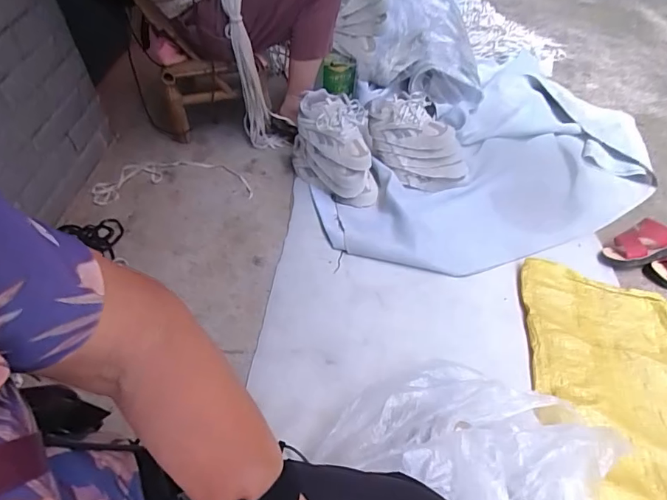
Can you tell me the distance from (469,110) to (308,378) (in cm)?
100.0

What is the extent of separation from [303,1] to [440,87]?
56.7 centimetres

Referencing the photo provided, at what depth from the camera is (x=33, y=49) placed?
39.59 inches

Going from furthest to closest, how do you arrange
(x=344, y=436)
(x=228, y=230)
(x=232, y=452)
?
(x=228, y=230)
(x=344, y=436)
(x=232, y=452)

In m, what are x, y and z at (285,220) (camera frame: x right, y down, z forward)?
(-0.124, -0.074, 1.160)

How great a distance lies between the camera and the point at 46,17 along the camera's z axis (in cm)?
105.6

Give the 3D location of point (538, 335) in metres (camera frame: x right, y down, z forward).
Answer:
(0.410, 0.171, 0.917)

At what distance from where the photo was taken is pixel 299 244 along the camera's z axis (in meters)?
1.093

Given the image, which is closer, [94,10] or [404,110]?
[404,110]

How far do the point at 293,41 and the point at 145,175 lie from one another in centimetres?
53.5

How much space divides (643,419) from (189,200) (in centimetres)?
111.0

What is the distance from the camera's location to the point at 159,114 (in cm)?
137.2

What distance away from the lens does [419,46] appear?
4.919ft

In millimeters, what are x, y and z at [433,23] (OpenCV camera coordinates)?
(336, -764, 1545)

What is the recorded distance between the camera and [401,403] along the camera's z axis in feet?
2.268

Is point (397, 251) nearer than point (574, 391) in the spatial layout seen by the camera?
No

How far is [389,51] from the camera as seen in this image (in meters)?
1.554

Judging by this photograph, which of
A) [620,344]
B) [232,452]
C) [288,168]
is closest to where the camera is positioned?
[232,452]

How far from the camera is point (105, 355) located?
26.1 centimetres

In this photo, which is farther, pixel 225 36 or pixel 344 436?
pixel 225 36

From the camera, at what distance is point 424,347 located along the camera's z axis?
886 mm

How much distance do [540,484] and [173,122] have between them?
1256 millimetres

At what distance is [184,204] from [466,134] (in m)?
0.843
